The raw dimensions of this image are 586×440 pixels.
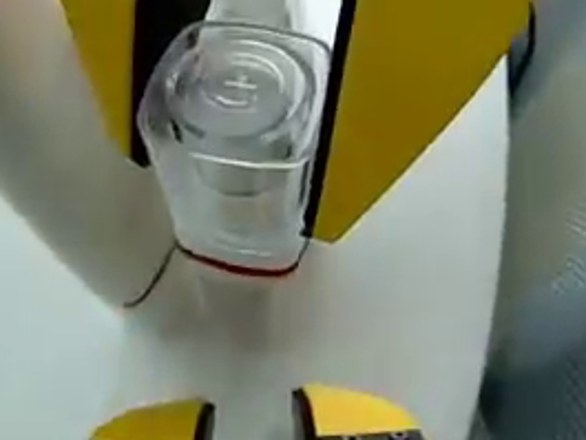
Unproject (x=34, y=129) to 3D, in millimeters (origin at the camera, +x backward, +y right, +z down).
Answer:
(-86, -53, -18)

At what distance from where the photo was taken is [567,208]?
0.183m

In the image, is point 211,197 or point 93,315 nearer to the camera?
point 211,197

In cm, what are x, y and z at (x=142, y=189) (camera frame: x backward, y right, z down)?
(-12.7, -4.2, -0.8)

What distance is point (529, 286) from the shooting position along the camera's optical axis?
17.1cm

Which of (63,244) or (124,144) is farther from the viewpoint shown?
(63,244)

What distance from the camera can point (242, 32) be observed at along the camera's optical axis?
0.072 meters

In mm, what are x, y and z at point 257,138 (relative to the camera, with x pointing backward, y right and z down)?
(-66, -5, -12)

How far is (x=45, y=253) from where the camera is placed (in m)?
0.196

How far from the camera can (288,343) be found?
0.549ft

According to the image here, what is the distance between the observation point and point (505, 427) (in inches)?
5.68

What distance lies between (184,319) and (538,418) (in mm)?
139

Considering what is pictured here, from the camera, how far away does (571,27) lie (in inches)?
8.21

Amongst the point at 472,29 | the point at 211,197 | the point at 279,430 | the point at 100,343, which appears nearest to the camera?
the point at 472,29

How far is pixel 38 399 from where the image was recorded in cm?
15.4

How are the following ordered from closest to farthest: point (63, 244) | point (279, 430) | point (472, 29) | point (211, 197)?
point (472, 29) < point (211, 197) < point (63, 244) < point (279, 430)

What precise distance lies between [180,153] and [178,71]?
1.4 cm

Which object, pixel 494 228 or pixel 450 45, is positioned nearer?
pixel 450 45

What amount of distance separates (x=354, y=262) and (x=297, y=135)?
0.407 feet

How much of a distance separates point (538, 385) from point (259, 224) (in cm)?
13.5

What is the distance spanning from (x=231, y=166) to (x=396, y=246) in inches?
5.23

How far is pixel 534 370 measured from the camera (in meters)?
0.153

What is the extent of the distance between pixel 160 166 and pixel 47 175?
4.0 centimetres
